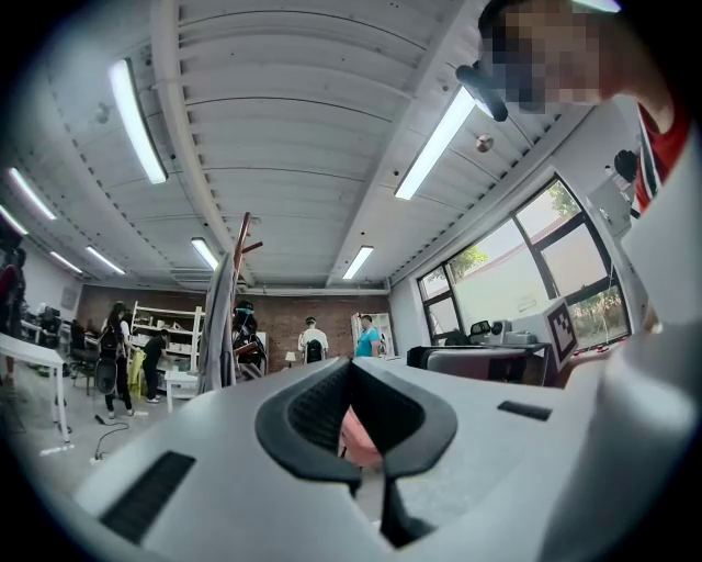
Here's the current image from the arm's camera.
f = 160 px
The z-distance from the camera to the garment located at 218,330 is 33 centimeters.
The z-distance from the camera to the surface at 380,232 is 264 centimeters.
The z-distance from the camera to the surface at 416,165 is 123 centimeters.
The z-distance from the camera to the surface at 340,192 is 186 centimeters.
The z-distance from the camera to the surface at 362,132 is 121 centimeters.
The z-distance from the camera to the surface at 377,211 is 219 centimeters.
